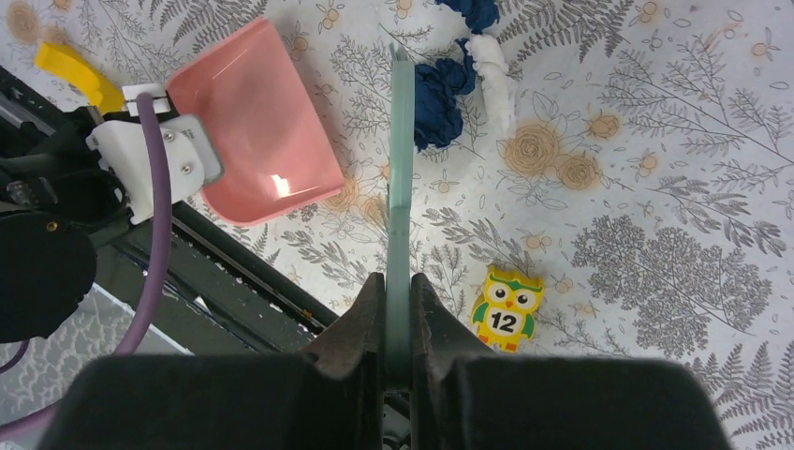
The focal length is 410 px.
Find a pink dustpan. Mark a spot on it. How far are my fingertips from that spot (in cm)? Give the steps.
Where the fingertips would meet: at (398, 279), depth ~ 14.9 cm
Pink dustpan: at (238, 88), depth ~ 35.0 cm
Ahead = object depth - fingertip depth = 35.0 - 14.9 = 20.1 cm
Right of the fingertips ~ -14.0 cm
Down from the fingertips ~ -14.1 cm
Total distance = sqrt(ahead**2 + right**2 + down**2) = sqrt(20.1**2 + (-14.0)**2 + (-14.1)**2) = 28.3 cm
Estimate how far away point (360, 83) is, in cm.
34.2
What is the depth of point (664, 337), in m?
0.34
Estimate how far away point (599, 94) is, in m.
0.30
